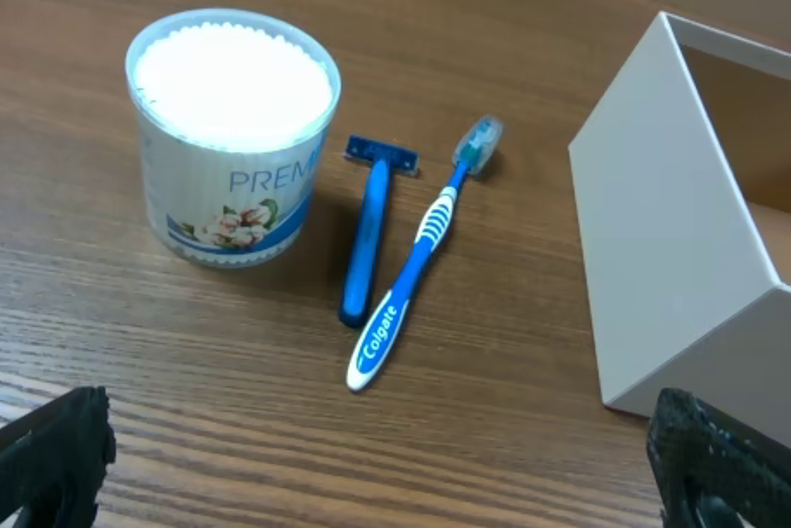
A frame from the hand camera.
Operator: If you pull the box seen at (753, 156) toward the centre of the photo, on which side of it are you, left or right?
A. right
B. left
Robot: B.
Operator: Suppose the toothbrush seen at (476, 146) stays put and the gripper edges right from the camera's view. Does the gap between them shrink?
A. no
B. yes
Robot: B.
Operator: Which side should I shove the box seen at (753, 156) from, right or left, so it slides out of the frame across the more distant side edge?
A. left
B. right
Robot: B.
